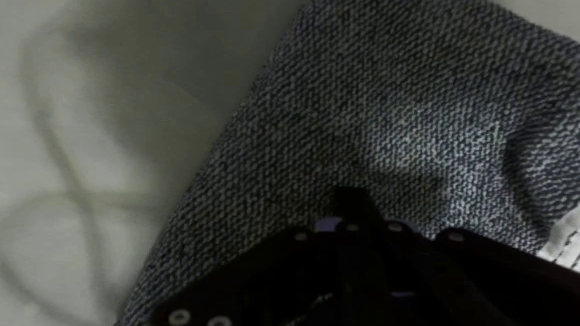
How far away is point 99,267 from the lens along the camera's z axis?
0.614 ft

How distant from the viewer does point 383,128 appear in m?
0.19

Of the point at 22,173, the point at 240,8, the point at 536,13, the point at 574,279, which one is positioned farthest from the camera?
the point at 536,13

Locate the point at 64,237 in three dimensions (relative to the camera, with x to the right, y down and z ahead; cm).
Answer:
(-11.4, 3.8, 18.5)

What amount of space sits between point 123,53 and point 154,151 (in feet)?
0.18

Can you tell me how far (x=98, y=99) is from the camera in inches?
7.50

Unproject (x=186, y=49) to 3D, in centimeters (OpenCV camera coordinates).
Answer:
(-5.6, -6.2, 20.0)

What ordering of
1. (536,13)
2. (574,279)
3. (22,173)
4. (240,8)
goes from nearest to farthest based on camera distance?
(574,279)
(22,173)
(240,8)
(536,13)

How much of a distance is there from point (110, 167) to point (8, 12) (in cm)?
9.1

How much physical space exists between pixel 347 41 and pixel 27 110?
0.17 m

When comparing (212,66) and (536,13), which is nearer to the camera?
(212,66)

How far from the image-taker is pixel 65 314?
0.18m

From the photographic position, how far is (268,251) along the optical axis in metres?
0.11

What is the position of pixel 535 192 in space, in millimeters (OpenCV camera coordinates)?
(130, 16, 194)

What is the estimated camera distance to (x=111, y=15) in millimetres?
193

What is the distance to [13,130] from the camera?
0.599 ft

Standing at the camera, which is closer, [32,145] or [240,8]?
[32,145]

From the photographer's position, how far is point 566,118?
181 mm

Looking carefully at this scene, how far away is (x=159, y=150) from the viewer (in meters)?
0.20

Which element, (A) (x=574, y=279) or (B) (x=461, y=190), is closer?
(A) (x=574, y=279)

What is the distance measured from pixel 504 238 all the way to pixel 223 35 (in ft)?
0.63

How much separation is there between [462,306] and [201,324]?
59mm

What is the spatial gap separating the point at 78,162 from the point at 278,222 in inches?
4.22
